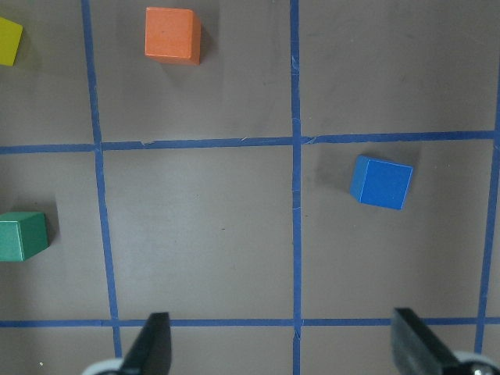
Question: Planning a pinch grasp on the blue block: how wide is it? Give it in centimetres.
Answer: The blue block has a width of 6 cm.

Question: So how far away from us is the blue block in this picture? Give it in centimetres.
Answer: The distance from the camera to the blue block is 39 cm.

